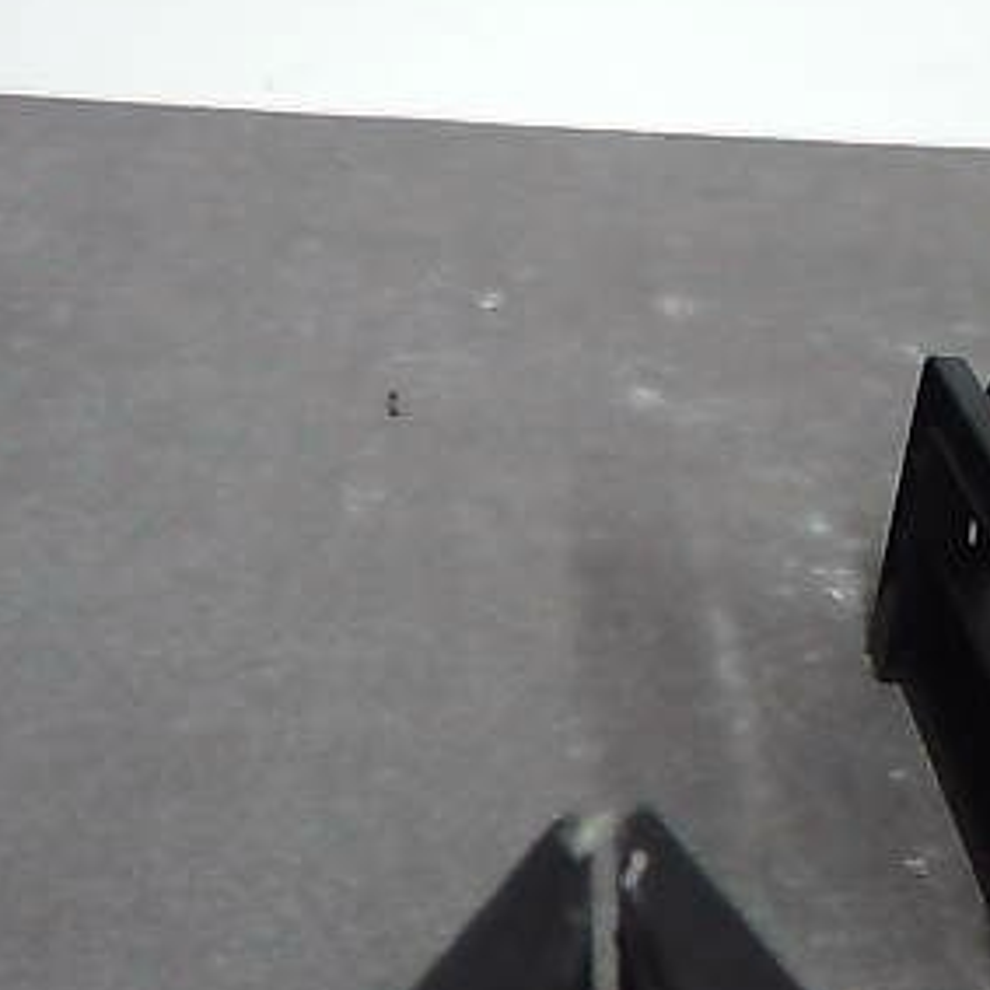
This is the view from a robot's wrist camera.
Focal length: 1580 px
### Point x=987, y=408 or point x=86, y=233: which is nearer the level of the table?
Point x=86, y=233

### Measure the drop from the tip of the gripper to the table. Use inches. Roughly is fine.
Approx. 5 in

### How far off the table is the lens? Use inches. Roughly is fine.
Approx. 9 in

